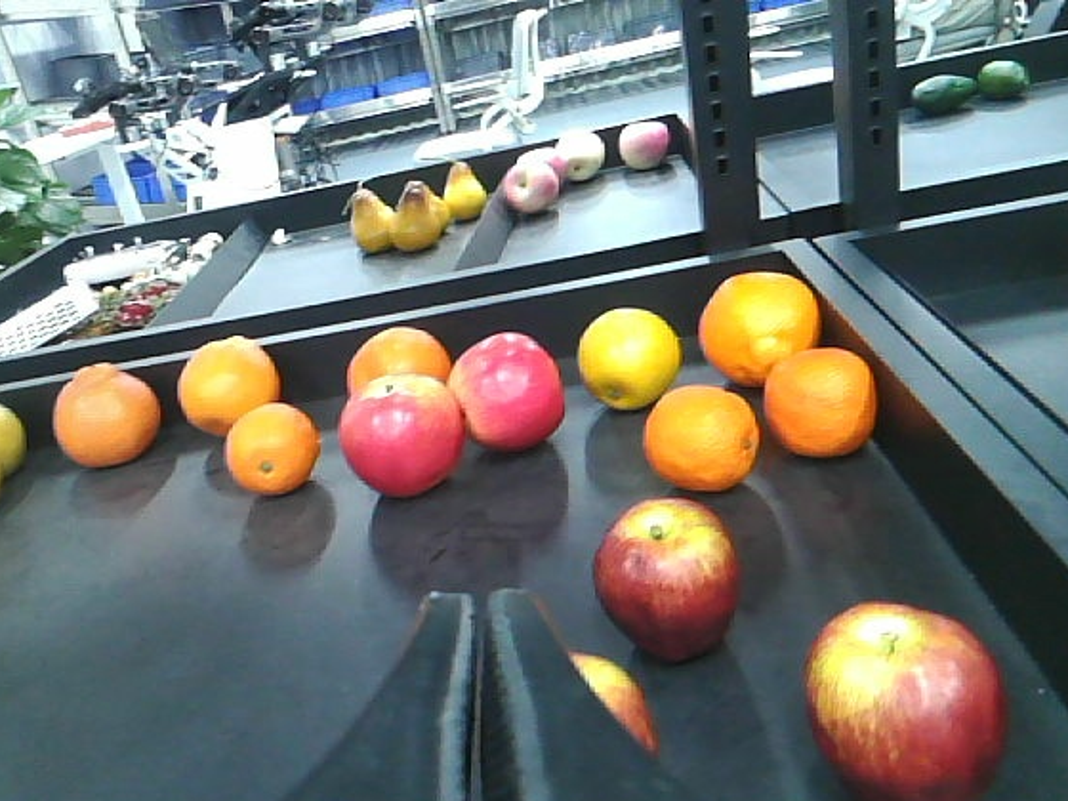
Hey, how wide's the orange at pixel (698,433) (inches)?
roughly 2.9 inches

Estimate the camera's range to the dark red apple at pixel (906,697). (Unit: inches)
roughly 14.0 inches

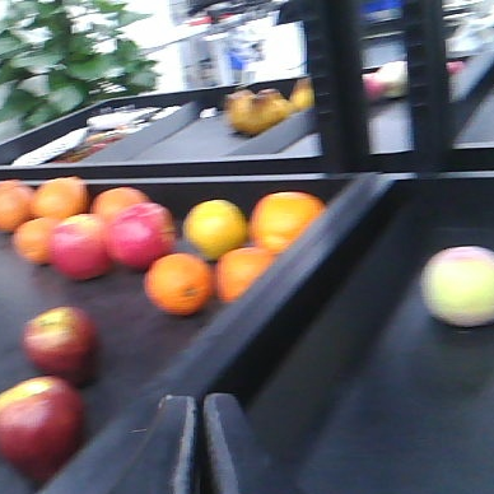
Estimate the camera's range to the orange at pixel (178,283). (Unit: inches)
roughly 28.6 inches

